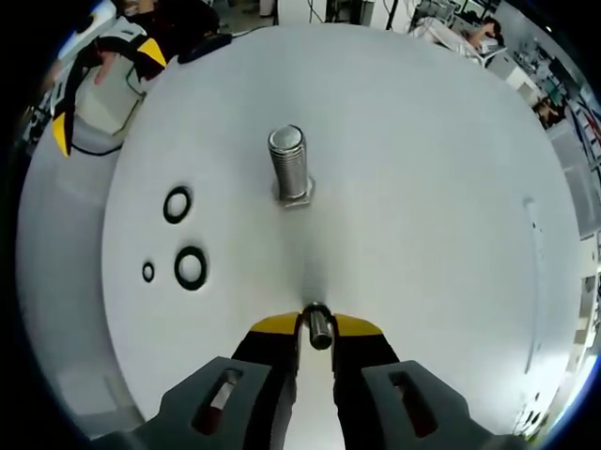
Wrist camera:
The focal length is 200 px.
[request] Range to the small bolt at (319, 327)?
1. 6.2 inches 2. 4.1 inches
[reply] 2.
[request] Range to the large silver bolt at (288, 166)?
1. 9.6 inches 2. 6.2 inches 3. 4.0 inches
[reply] 3.
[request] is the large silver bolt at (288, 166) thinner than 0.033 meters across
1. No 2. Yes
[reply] 2.
